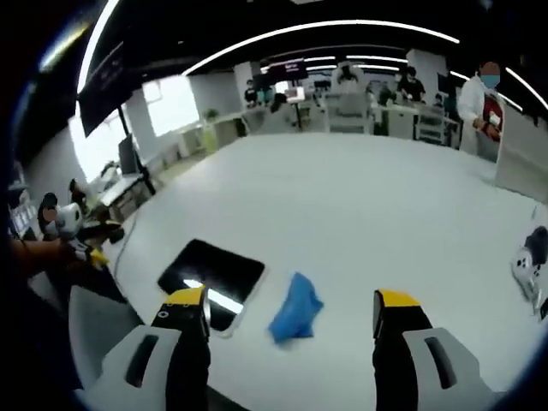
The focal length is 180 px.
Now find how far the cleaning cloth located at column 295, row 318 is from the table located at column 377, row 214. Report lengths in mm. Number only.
313

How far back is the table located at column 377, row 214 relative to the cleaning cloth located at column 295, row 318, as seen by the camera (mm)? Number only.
184

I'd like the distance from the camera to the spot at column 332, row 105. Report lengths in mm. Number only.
1739

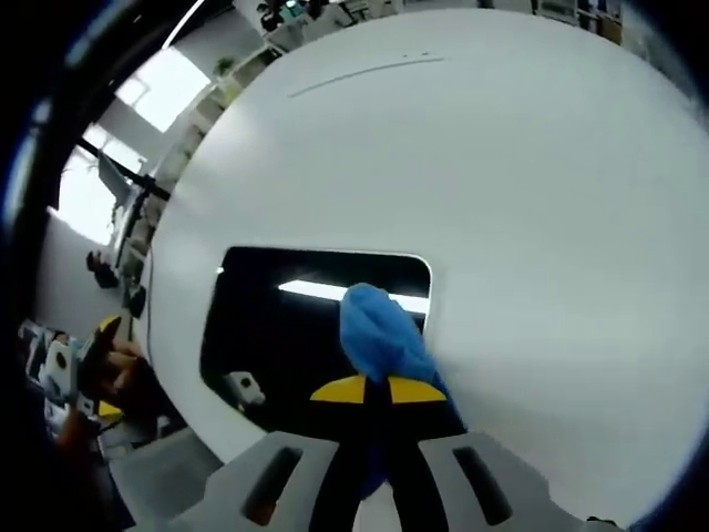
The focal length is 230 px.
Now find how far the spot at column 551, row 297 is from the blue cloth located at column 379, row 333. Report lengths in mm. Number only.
109

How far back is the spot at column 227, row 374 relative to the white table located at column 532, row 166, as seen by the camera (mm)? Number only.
45

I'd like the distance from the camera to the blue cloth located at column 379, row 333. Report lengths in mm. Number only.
113

